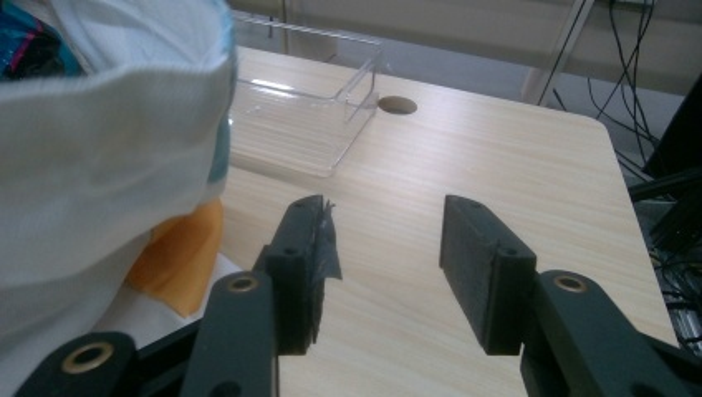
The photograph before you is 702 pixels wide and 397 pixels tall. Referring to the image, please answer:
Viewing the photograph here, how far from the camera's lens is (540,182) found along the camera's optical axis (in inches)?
13.73

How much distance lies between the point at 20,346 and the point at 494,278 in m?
0.23

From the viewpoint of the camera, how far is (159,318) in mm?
222

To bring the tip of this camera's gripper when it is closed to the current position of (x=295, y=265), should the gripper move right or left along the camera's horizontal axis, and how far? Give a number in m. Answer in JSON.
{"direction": "left", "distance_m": 0.020}

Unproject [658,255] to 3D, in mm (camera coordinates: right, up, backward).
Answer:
(1021, -187, -1186)

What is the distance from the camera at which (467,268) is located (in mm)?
85

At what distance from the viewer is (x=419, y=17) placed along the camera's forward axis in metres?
1.45

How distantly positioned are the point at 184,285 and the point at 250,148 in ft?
0.57

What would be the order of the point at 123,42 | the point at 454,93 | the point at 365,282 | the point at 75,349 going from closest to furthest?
the point at 75,349, the point at 123,42, the point at 365,282, the point at 454,93

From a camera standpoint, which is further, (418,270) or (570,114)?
(570,114)

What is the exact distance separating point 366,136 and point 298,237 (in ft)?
1.07

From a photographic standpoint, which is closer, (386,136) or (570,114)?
(386,136)

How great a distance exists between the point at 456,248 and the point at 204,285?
19.4 cm

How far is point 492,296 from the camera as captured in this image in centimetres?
7.4

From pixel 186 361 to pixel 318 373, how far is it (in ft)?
0.52

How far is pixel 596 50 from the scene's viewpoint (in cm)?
128.6

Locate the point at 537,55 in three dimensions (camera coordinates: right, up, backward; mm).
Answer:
(726, 561, -1391)

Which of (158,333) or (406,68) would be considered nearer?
(158,333)

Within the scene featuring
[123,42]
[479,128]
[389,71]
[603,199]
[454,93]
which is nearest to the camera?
[123,42]

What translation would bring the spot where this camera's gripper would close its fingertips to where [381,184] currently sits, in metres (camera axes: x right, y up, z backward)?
(0.020, 0.020, -0.222)

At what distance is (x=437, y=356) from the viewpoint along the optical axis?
21.6cm

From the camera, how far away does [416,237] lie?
0.941 feet

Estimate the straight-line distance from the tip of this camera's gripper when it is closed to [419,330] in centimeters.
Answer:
14.3

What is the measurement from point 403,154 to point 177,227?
222 millimetres

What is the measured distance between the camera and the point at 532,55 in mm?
1397

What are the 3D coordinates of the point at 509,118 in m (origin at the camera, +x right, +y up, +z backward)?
(0.195, 0.100, -0.442)

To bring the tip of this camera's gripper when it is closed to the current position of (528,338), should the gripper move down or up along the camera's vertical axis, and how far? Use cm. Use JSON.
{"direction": "down", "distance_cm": 2.2}
